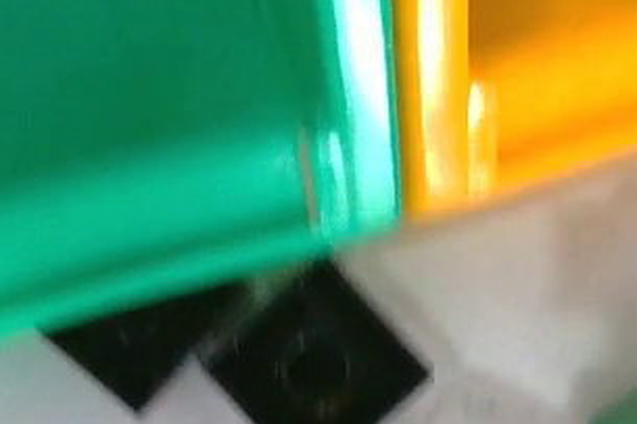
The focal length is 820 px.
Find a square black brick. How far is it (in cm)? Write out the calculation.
Position in the image: (316, 370)
Edges: (256, 422), (374, 316)
Apparent size = sqrt((374 - 256)^2 + (422 - 316)^2) = 159 px
Actual size ≈ 2.9 cm
Distance = focal length * actual size / apparent size = 820 * 2.9 / 159 = 15.0 cm
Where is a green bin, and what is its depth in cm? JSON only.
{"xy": [5, 53], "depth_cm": 17.1}
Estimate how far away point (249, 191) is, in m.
0.13
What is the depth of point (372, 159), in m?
0.13
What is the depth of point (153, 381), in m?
0.15
